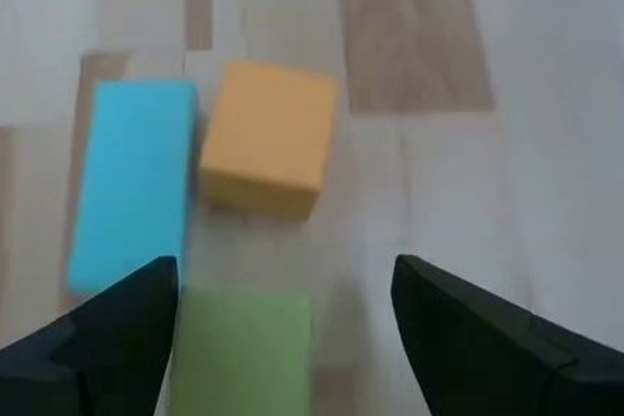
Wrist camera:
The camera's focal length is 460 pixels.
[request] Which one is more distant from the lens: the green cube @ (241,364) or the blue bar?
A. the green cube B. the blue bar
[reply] B
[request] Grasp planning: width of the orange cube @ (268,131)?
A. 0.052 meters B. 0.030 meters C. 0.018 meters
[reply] B
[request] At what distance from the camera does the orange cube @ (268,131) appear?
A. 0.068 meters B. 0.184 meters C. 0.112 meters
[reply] C
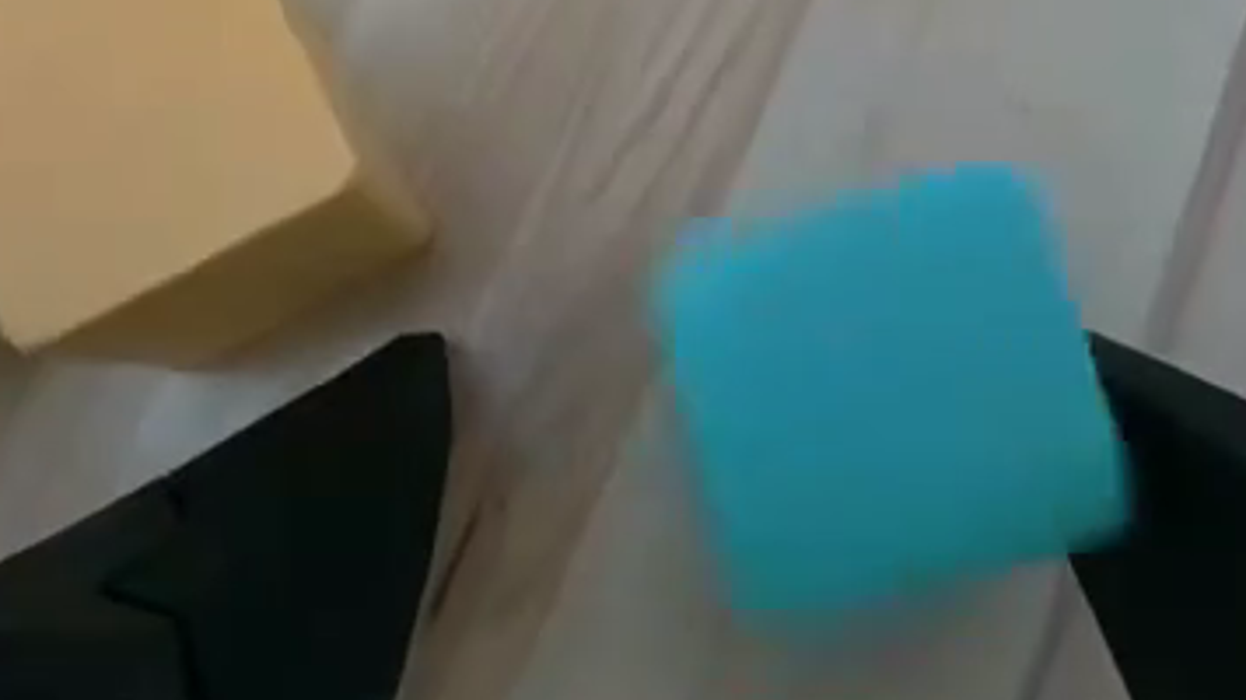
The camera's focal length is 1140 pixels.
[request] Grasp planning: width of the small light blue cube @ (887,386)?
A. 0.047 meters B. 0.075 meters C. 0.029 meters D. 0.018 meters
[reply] C
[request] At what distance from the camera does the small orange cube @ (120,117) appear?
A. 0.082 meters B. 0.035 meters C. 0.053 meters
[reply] A
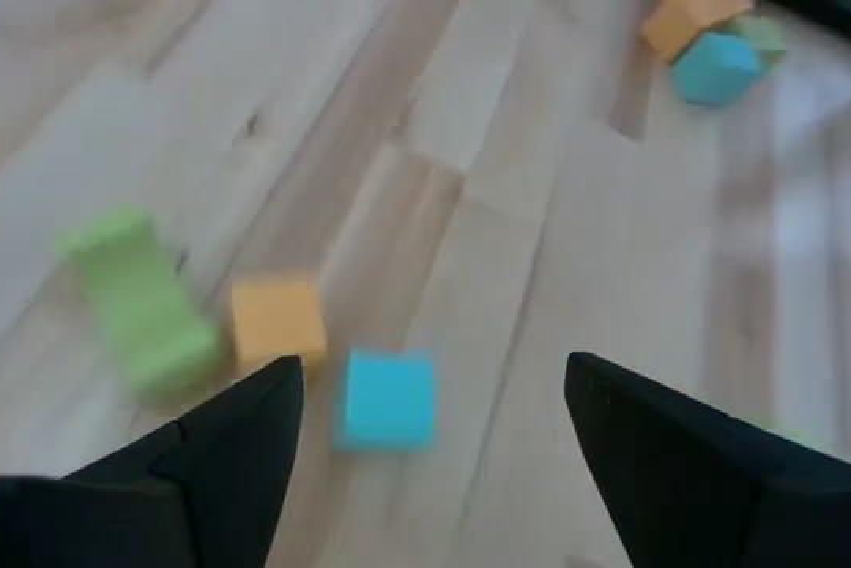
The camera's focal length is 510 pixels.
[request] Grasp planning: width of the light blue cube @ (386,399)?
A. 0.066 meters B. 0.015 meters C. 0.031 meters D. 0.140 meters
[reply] C
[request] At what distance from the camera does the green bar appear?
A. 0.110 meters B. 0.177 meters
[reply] B
